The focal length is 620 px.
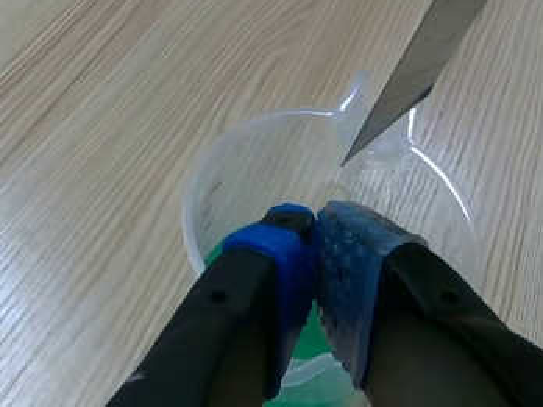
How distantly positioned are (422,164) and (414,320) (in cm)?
13.4

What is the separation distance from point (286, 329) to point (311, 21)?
30.2 centimetres

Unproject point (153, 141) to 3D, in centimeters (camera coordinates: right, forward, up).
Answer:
(-5.9, 30.7, 3.1)

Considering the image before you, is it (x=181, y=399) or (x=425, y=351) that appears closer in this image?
(x=181, y=399)

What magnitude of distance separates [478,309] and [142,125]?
0.814 feet

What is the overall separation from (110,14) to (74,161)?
0.110m

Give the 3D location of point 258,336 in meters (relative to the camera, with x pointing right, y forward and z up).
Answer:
(-0.002, 0.097, -0.021)

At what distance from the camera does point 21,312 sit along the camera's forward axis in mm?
245

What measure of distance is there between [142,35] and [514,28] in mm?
246

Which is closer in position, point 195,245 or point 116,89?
point 195,245

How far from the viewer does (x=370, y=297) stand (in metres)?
0.106

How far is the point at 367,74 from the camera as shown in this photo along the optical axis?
36.1 centimetres

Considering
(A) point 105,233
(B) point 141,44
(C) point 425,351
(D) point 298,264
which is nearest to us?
(C) point 425,351

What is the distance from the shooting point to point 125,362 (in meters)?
0.240

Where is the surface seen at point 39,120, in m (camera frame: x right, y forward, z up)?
(-0.115, 0.302, 0.041)

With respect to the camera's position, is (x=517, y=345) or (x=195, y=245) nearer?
(x=517, y=345)

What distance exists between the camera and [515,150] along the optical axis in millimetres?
346

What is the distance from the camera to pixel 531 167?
0.341m

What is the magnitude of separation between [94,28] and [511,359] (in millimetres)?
322

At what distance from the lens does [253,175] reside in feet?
0.709

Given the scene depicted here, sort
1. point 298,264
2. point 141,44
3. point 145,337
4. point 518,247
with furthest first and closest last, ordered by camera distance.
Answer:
1. point 141,44
2. point 518,247
3. point 145,337
4. point 298,264

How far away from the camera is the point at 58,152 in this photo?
0.294 m

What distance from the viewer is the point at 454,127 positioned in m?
0.349
